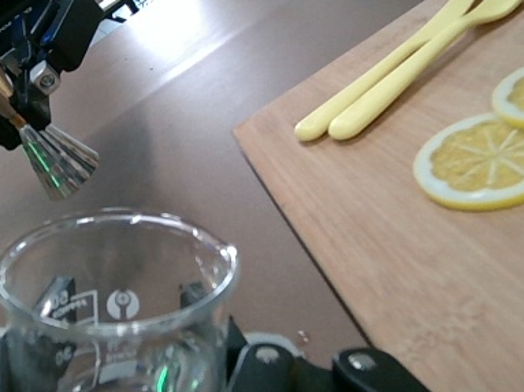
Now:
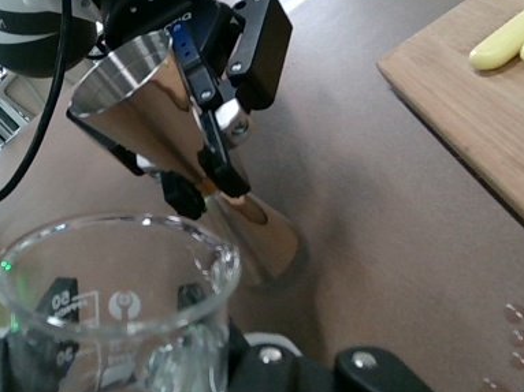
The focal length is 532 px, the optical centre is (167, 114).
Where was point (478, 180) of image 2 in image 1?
[293, 232]
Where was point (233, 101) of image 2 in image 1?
moved
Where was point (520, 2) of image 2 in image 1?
[337, 87]
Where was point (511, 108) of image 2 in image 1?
[317, 173]
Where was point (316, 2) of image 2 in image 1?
[196, 71]
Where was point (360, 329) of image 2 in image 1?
hidden
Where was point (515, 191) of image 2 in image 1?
[308, 240]
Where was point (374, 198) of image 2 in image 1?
hidden
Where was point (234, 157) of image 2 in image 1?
moved
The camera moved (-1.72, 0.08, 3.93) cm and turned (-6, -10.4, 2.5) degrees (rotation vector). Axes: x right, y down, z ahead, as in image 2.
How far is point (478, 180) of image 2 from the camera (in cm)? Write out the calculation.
Same point in image 1: (293, 232)
Lens distortion: small
With the camera's turn undone = (293, 232) rotated by (6, 10.4, -2.5) degrees = (402, 172)
Parallax in x = 402 - 478 = -76 px
Pixels from centre = 402 - 167 = 235 px
Depth = (focal length * move right - pixels from centre * move ahead) / parallax = (532 * (-1.72) - 235 * 3.93) / (-76) = (-915.04 - 923.55) / (-76) = -1838.59 / (-76) = 24.2 cm
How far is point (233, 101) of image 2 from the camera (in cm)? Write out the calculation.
Same point in image 1: it moved, so can't triangulate
Estimated depth ≈ 22.8 cm
